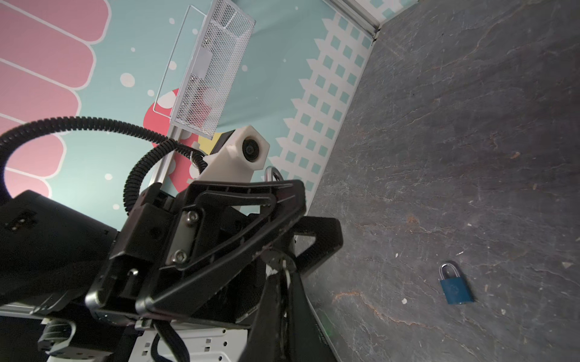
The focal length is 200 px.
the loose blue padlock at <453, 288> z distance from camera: 23.9 cm
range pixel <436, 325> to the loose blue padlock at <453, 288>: 5.2 cm
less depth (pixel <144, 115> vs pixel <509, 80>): pixel <509, 80>
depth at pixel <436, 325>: 25.2 cm
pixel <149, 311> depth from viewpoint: 8.9 cm
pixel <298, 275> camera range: 8.9 cm
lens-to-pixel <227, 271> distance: 9.0 cm
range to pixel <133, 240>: 10.6 cm
